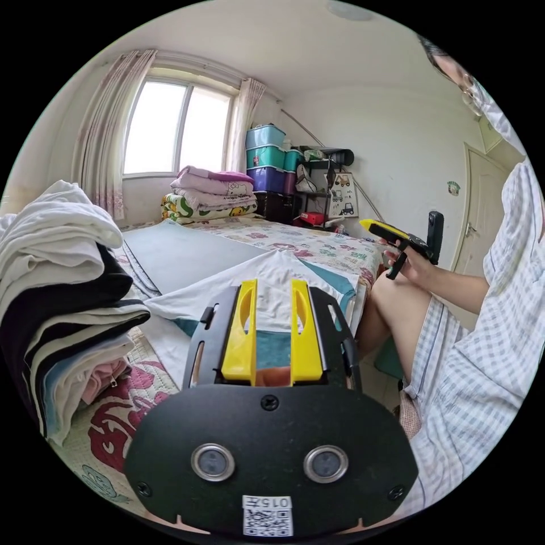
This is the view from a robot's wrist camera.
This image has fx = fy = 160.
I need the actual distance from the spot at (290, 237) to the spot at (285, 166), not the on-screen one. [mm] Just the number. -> 1965
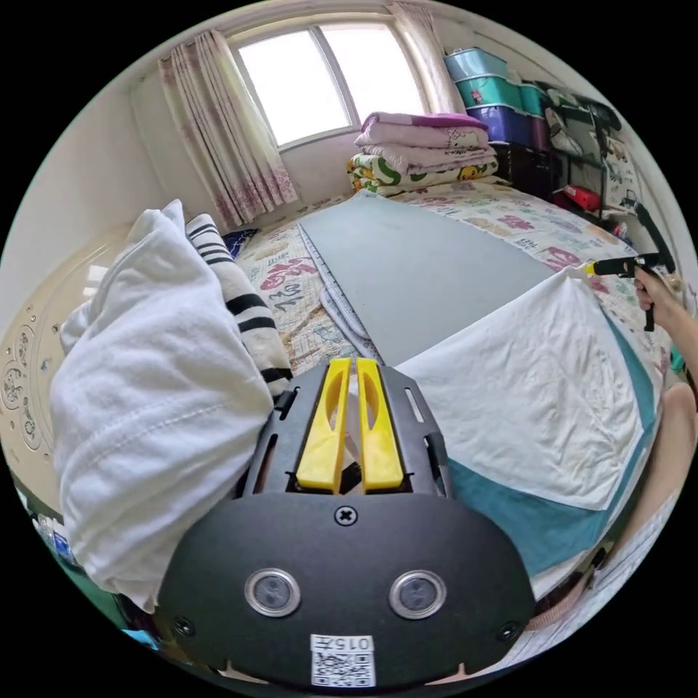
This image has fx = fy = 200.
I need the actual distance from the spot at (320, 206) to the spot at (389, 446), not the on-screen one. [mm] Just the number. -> 2042
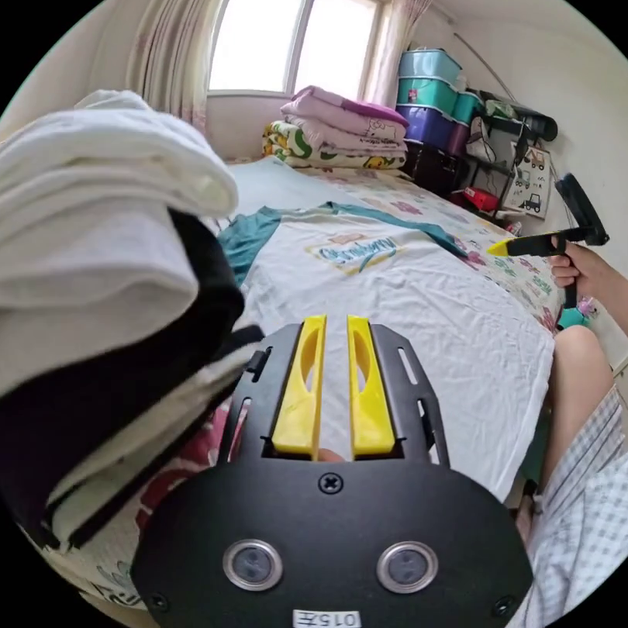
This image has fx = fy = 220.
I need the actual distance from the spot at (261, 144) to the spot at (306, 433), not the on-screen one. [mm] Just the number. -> 2468
